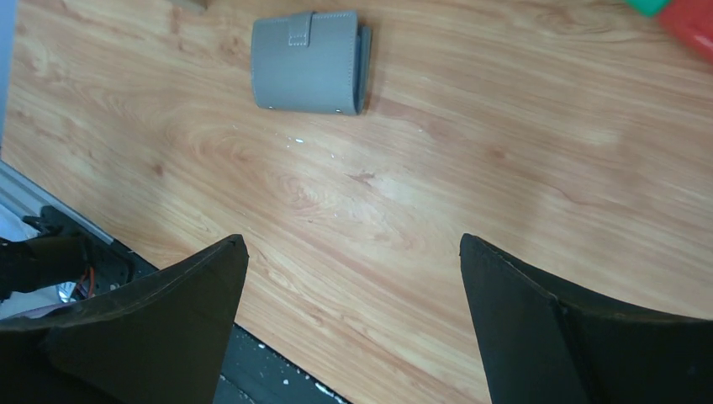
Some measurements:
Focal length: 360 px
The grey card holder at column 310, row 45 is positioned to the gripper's left.
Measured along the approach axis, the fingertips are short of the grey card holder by 8 in.
